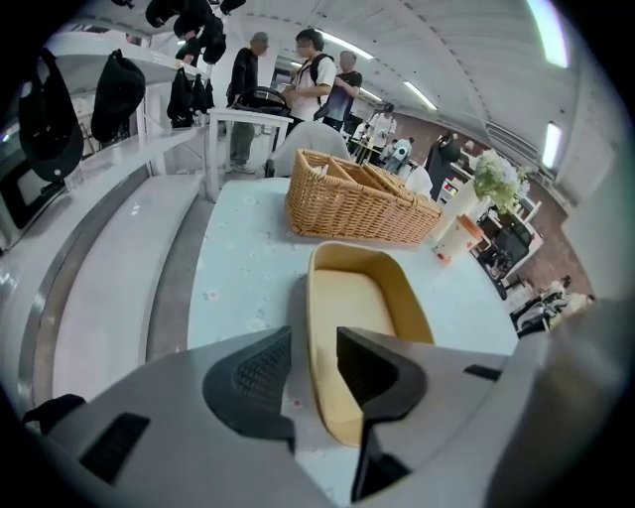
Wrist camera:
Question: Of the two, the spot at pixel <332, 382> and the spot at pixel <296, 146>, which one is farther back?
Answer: The spot at pixel <296, 146>.

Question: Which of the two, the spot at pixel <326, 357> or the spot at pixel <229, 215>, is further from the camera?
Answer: The spot at pixel <229, 215>.

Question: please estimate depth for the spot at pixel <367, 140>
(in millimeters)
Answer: 2287 millimeters.

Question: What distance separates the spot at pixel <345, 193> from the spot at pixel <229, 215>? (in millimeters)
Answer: 159 millimeters.

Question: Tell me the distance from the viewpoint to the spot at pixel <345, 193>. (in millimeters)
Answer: 178 millimeters.

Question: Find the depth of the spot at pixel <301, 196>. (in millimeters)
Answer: 188 millimeters.

